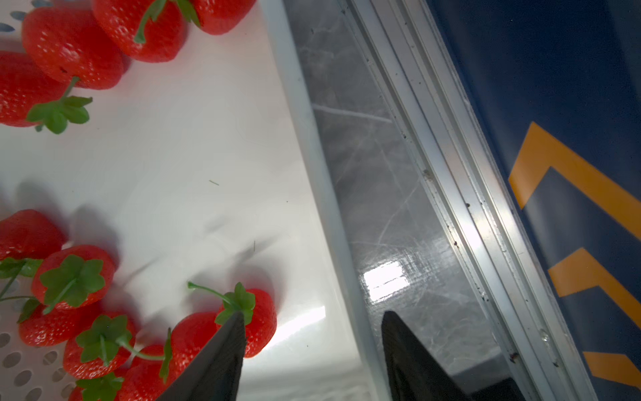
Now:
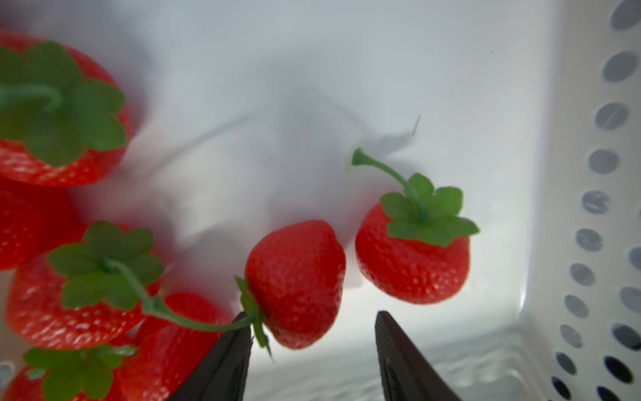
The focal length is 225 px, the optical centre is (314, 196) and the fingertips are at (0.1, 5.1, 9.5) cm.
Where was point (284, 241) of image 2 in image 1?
[180, 324]
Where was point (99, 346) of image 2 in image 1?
[105, 377]
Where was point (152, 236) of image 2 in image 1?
[127, 319]
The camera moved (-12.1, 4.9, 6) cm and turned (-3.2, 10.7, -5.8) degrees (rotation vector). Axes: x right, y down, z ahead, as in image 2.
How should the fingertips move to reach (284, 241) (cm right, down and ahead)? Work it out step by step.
Match in image 1: (180, 324)
Lens distortion: small
Corrected for the turn = (180, 324) rotated by (3.2, -10.7, 5.8) degrees = (107, 307)
Shift in x = 107 - 284 = -177 px
Pixels from centre = 107 - 314 = -207 px
Depth = (focal length × move right - pixels from centre × move ahead) / shift = (225 × (-12.1) - (-207) × 6) / (-177) = (-2722.5 - (-1242)) / (-177) = -1480.5 / (-177) = 8.4 cm
Right of the camera = (x - centre x) × depth / focal length = (284 - 314) × 8.4 / 225 = -1.1 cm
Down from the camera = (y - centre y) × depth / focal length = (241 - 196) × 8.4 / 225 = 1.7 cm
Offset = (right, down, depth) - fingertips = (-1.1, 1.7, 8.4) - (0.1, 5.1, 9.5) = (-1.2, -3.4, -1.1) cm
If I closed now, would that point be between the fingertips? no
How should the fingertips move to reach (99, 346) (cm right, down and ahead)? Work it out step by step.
Match in image 1: (105, 377)
Lens distortion: small
Corrected for the turn = (105, 377) rotated by (3.2, -10.7, 5.8) degrees = (0, 368)
Shift in x = 0 - 99 = -99 px
Pixels from centre = 0 - 314 = -314 px
Depth = (focal length × move right - pixels from centre × move ahead) / shift = (225 × (-12.1) - (-314) × 6) / (-99) = (-2722.5 - (-1884)) / (-99) = -838.5 / (-99) = 8.5 cm
Right of the camera ≈ -8.1 cm
Down from the camera ≈ 5.3 cm
Offset = (right, down, depth) - fingertips = (-8.1, 5.3, 8.5) - (0.1, 5.1, 9.5) = (-8.2, 0.2, -1.0) cm
If I closed now, would that point be between the fingertips? no
